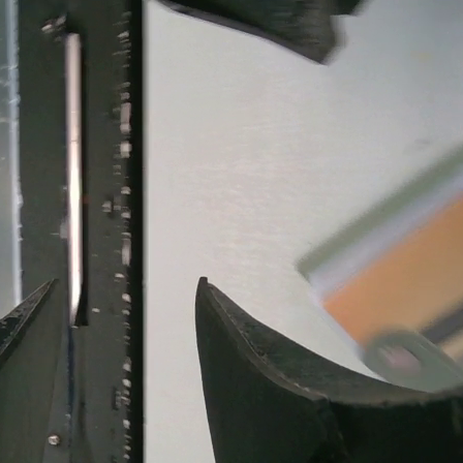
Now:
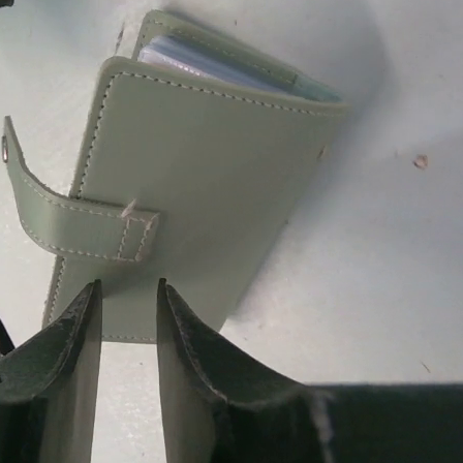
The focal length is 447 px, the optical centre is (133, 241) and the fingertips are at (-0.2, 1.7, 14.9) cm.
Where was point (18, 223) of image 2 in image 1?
[224, 229]
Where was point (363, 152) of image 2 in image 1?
out of view
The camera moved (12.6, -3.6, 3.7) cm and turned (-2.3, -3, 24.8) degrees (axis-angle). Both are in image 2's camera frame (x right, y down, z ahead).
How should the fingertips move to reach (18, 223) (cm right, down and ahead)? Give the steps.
In image 1: (224, 229)
Lens distortion: small
Without the rotation = (224, 229) rotated by (2.3, 3, -24.8) degrees = (231, 169)
Shift in x = 231 − 18 = 213 px
Pixels from centre = 231 − 133 = 98 px
Depth = (focal length × move right − pixels from centre × move ahead) / shift = (447 × 12.6 − 98 × 3.7) / 213 = (5632.2 − 362.6) / 213 = 5269.6 / 213 = 24.7 cm
Right of the camera = (x − centre x) × depth / focal length = (18 − 133) × 24.7 / 447 = -6.4 cm
Down from the camera = (y − centre y) × depth / focal length = (223 − 241) × 24.7 / 447 = -1.0 cm
Offset = (right, down, depth) − fingertips = (-6.4, -1.0, 24.7) − (-0.2, 1.7, 14.9) = (-6.2, -2.7, 9.8) cm
If I closed now, would that point be between the fingertips? no
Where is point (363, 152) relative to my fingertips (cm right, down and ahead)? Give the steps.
In image 1: out of view, so can't triangulate
Depth ≈ 14.3 cm
Right of the camera = (x − centre x) × depth / focal length = (363 − 133) × 14.3 / 447 = 7.4 cm
Down from the camera = (y − centre y) × depth / focal length = (152 − 241) × 14.3 / 447 = -2.8 cm
Offset = (right, down, depth) − fingertips = (7.4, -2.8, 14.3) − (-0.2, 1.7, 14.9) = (7.6, -4.5, -0.6) cm
If I closed now, would that point be between the fingertips? no
